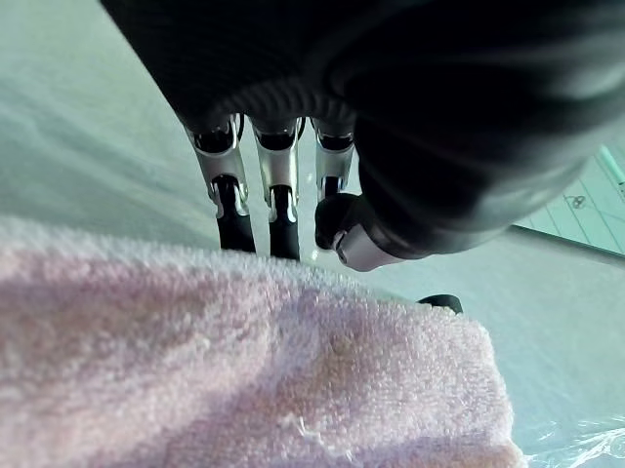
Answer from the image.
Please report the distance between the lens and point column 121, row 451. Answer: about 2.9 inches
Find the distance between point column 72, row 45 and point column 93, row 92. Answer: about 1.6 inches
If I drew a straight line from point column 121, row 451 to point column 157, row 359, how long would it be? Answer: about 0.9 inches
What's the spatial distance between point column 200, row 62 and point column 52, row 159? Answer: about 5.0 inches
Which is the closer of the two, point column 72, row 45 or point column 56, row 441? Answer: point column 56, row 441
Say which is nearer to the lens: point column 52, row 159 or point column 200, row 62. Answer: point column 200, row 62
